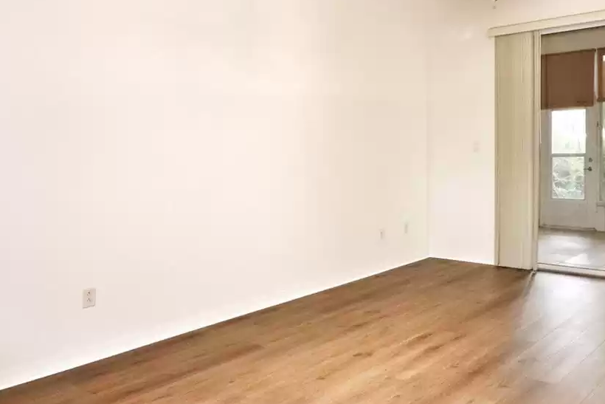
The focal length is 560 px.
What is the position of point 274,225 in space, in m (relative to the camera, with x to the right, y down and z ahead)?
(-0.20, 0.18, 4.69)

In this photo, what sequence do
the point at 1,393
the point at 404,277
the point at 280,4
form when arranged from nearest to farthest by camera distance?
the point at 1,393 → the point at 280,4 → the point at 404,277

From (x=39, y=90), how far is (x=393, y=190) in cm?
344

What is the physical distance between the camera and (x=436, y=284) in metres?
5.13

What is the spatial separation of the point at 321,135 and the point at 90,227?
2.07m

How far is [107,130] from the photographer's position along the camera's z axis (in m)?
3.71

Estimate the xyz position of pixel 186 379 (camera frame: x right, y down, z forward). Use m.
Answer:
(-0.62, 0.97, 3.37)

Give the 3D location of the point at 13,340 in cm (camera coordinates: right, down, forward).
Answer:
(-155, 73, 345)

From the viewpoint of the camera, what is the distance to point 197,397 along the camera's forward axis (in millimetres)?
3129

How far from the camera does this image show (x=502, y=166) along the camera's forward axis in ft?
18.3

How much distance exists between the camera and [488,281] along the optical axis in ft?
16.8

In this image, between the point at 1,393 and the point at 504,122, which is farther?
the point at 504,122

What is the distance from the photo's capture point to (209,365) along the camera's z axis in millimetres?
3550

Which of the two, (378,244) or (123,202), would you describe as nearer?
(123,202)

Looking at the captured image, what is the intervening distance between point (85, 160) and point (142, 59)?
75cm

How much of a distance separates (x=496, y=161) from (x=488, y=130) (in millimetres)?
346

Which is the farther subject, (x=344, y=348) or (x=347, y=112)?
(x=347, y=112)

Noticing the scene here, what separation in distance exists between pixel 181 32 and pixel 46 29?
850 millimetres

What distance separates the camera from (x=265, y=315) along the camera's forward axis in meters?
4.49

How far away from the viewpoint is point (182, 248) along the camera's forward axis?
4127 millimetres

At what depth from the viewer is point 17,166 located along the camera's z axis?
3.37 metres

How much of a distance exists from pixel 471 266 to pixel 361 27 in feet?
8.85

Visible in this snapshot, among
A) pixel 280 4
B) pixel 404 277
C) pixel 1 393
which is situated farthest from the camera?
pixel 404 277
